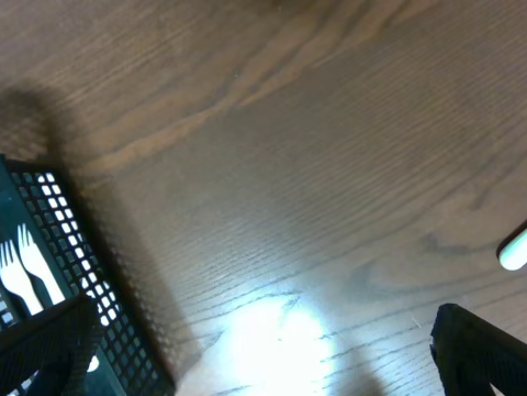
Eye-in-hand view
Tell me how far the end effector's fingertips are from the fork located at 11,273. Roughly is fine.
Approx. 35 cm
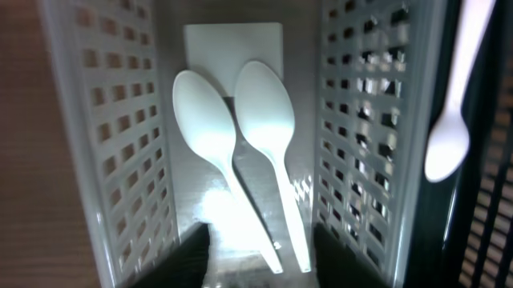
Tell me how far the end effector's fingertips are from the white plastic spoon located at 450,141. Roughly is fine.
Approx. 18 cm
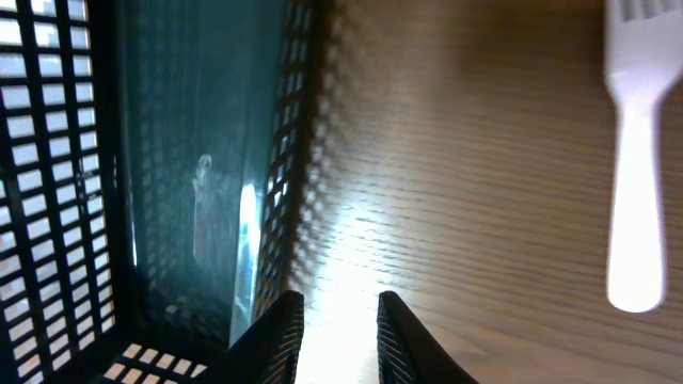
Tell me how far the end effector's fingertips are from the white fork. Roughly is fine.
Approx. 15 cm
